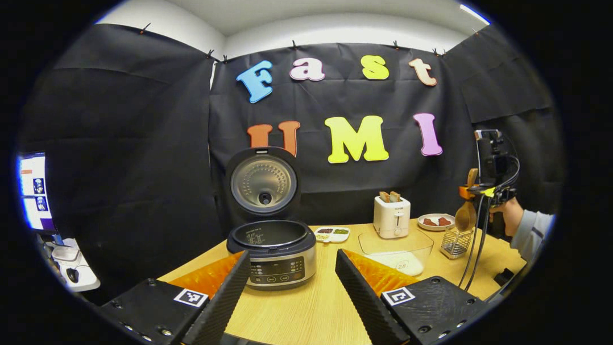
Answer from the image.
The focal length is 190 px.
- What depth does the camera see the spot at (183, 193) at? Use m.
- The spot at (183, 193) sits about 0.770 m away.
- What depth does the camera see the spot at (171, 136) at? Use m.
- The spot at (171, 136) sits about 0.713 m away.
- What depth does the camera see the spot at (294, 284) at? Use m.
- The spot at (294, 284) sits about 0.336 m away.
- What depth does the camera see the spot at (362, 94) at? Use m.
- The spot at (362, 94) sits about 0.916 m away.
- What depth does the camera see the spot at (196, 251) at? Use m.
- The spot at (196, 251) sits about 0.764 m away.
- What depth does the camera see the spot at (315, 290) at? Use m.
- The spot at (315, 290) sits about 0.340 m away.
